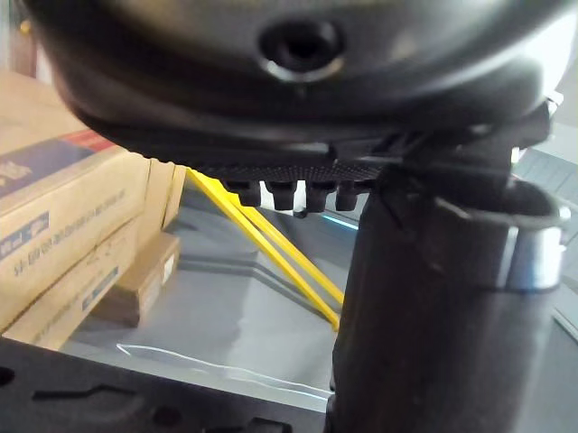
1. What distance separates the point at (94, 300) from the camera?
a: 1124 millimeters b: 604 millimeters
b: 604 millimeters
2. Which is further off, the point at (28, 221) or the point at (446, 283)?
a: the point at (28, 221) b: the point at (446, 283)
a: the point at (28, 221)
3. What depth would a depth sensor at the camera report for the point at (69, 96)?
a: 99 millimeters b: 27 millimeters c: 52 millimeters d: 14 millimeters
c: 52 millimeters
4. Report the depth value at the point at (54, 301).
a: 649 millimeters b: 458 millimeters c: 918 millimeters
b: 458 millimeters
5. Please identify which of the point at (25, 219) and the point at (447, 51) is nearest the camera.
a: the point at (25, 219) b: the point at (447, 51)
b: the point at (447, 51)
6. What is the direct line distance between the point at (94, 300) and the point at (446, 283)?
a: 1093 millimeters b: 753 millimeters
b: 753 millimeters
